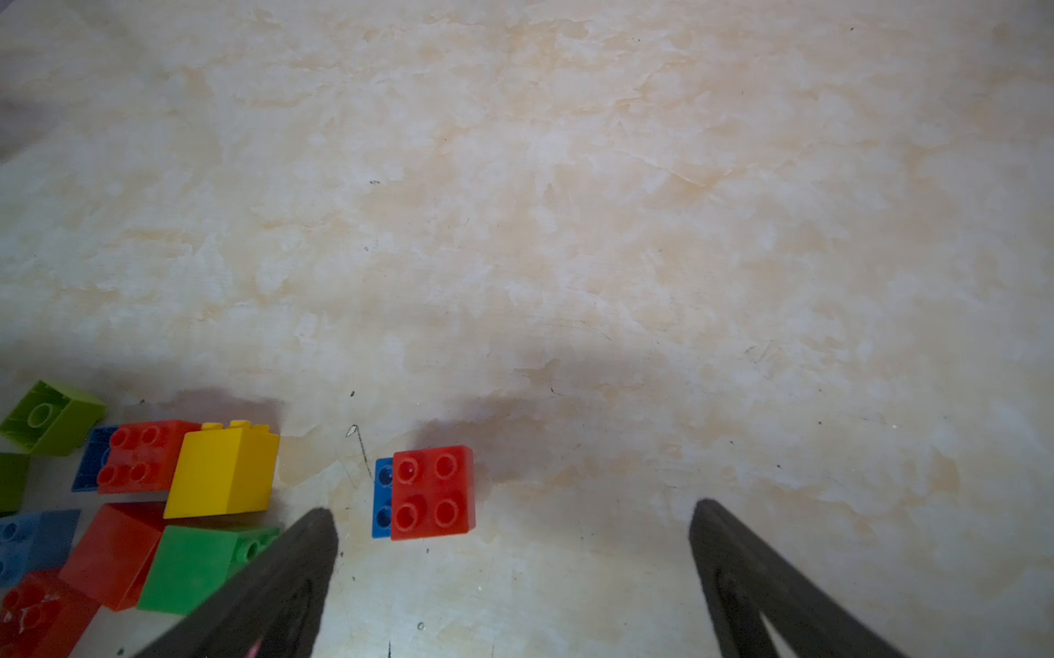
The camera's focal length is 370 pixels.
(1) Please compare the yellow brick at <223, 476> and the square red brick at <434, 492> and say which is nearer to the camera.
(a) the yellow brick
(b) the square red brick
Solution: b
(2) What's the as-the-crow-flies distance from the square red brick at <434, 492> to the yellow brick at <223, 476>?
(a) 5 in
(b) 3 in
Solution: a
